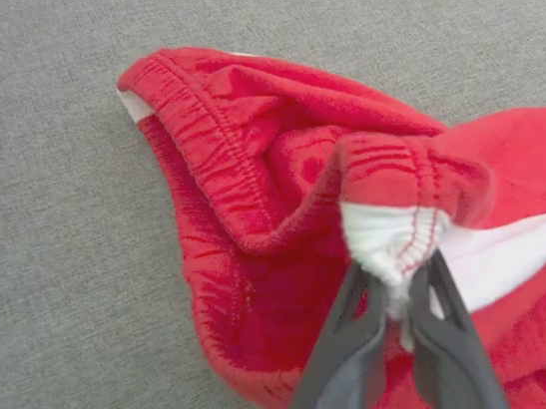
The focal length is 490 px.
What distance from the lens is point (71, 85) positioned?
0.730 ft

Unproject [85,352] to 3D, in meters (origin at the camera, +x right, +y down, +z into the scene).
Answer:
(-0.059, 0.048, 0.170)

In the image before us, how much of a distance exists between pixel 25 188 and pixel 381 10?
0.599 ft

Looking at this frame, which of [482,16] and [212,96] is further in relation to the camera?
[482,16]

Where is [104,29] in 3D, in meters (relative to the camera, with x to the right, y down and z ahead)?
(-0.073, -0.078, 0.240)

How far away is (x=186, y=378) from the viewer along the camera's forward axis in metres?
0.17

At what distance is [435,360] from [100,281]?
138 millimetres

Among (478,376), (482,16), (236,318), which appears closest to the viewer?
(478,376)

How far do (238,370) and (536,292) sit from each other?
91mm

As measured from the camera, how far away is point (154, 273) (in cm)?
18.3

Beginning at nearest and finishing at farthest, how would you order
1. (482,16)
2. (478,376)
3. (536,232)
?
1. (478,376)
2. (536,232)
3. (482,16)

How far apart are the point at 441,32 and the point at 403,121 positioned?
0.331ft

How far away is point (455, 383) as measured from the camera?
0.216 feet

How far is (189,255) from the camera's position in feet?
0.56

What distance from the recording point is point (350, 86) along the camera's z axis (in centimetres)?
18.5

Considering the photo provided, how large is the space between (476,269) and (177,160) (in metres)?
0.11

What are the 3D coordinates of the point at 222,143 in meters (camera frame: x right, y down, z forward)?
(-0.016, -0.021, 0.172)

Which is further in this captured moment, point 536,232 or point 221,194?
point 221,194

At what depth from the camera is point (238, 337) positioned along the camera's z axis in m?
0.16

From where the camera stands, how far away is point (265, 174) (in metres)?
0.17

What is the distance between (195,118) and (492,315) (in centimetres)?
11.6

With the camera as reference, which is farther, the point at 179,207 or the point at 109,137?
the point at 109,137

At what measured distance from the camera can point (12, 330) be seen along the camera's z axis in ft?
0.57
